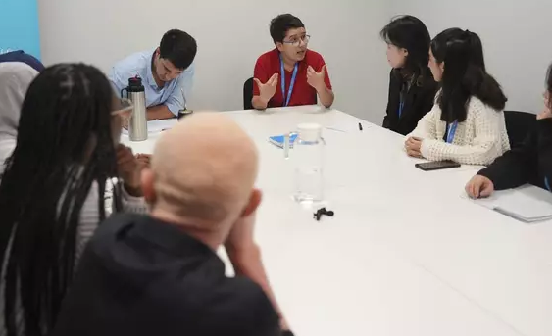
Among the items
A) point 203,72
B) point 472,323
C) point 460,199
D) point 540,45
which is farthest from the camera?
point 203,72

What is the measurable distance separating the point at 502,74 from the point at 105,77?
319cm

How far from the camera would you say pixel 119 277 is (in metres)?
0.81

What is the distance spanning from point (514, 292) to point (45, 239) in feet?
3.48

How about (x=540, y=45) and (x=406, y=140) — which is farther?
(x=540, y=45)

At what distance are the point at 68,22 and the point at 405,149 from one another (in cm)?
237

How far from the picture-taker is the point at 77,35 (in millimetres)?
3876

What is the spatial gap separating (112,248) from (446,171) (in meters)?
1.79

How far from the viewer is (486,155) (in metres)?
2.42

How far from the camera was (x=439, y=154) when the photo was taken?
2.46 m

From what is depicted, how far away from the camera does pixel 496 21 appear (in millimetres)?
3886

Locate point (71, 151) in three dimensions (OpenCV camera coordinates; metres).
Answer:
(-0.42, -0.03, 1.22)

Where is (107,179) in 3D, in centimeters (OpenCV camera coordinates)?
(-36, 3, 128)

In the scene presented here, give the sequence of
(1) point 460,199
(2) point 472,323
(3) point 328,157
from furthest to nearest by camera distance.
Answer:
(3) point 328,157 → (1) point 460,199 → (2) point 472,323

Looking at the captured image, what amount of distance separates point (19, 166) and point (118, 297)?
53 cm

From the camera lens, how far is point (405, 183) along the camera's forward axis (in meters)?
2.22

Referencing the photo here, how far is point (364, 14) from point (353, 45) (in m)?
0.26

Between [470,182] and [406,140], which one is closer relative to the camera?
[470,182]

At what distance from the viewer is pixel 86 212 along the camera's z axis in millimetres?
1198

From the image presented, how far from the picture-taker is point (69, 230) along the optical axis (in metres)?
1.15

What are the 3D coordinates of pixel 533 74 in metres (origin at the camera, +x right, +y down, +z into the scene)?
(1.55, -0.56, 3.67)

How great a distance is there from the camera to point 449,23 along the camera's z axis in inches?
169

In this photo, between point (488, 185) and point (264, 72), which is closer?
point (488, 185)
